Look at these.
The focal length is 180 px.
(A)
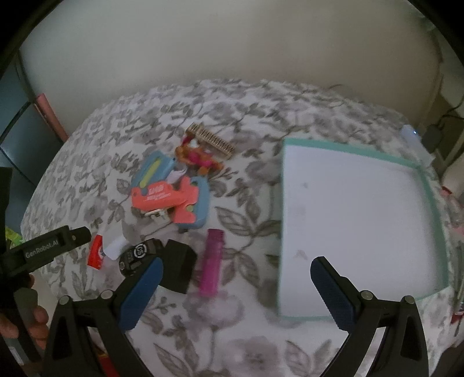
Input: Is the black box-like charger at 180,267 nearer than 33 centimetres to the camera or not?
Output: yes
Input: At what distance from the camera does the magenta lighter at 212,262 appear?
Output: 18.8 centimetres from the camera.
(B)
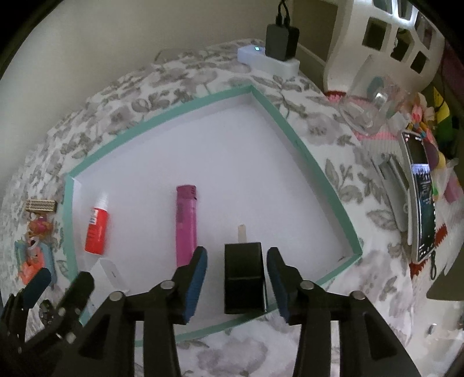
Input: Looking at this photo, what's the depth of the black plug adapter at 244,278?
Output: I'd say 10.9 centimetres.
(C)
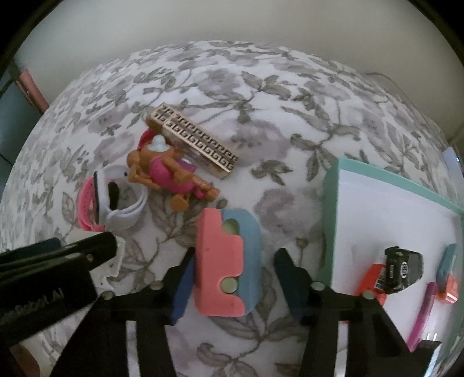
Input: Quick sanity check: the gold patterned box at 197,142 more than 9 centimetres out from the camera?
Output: yes
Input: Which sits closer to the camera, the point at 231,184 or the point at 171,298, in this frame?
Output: Pretty sure it's the point at 171,298.
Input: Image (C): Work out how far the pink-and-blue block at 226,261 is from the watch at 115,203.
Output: About 11.7 centimetres apart.
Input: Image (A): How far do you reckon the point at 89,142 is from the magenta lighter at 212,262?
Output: That's roughly 55.1 centimetres.
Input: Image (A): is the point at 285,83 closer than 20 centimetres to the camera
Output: no
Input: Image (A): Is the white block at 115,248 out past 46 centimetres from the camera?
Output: no
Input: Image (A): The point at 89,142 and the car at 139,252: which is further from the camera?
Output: My answer is the point at 89,142.
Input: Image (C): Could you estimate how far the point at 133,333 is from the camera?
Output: The point at 133,333 sits about 10.1 centimetres away.
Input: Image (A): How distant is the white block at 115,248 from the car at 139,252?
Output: About 4.5 centimetres apart.
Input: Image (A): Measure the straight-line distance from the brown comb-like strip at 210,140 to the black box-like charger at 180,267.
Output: That's roughly 18.4 centimetres.
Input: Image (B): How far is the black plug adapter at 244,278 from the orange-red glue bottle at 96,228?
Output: Looks like 16.5 centimetres.
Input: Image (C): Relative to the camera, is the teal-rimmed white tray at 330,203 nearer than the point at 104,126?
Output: yes
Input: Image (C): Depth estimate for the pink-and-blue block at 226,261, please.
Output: Close to 10.3 centimetres.
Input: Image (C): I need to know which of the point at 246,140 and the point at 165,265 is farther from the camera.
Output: Farther: the point at 246,140
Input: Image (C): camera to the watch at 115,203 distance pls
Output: Roughly 14.0 centimetres.
